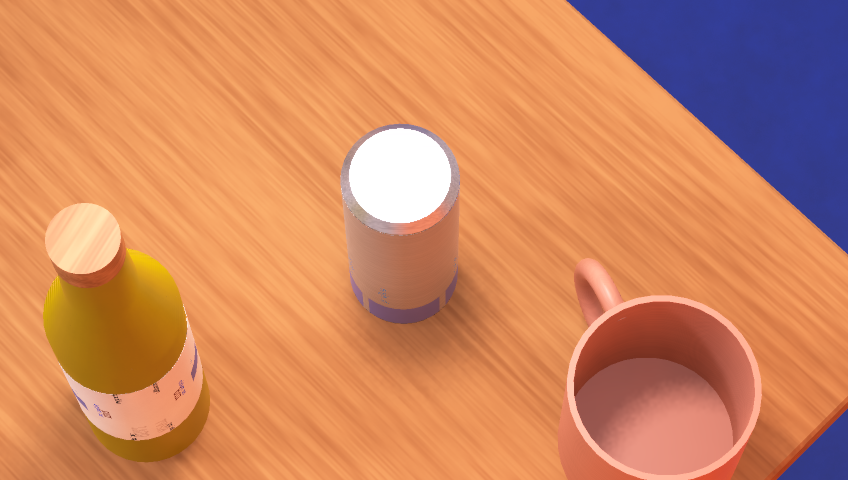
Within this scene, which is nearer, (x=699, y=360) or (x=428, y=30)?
(x=699, y=360)

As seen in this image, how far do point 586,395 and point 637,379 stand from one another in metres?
0.026

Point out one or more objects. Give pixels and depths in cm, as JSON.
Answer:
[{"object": "can", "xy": [401, 222], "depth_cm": 106.3}, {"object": "mug", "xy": [655, 388], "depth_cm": 117.2}]

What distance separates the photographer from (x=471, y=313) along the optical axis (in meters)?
1.190

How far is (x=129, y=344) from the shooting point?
102.0 centimetres

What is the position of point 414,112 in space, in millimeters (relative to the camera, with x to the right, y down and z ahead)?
(-5, -65, 1226)

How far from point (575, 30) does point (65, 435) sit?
33.0cm

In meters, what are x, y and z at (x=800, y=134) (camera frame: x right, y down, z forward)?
(0.315, -0.088, 2.029)

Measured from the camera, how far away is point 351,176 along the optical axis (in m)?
1.071

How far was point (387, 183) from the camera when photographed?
42.10 inches

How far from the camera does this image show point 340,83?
4.043 feet

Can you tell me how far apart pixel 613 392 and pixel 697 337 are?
6.2 centimetres

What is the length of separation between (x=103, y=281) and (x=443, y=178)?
0.177m

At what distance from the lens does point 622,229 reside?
47.41 inches

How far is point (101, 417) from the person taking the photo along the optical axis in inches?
43.33

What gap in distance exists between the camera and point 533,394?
46.27 inches

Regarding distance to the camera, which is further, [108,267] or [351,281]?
[351,281]

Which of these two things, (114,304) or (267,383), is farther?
(267,383)
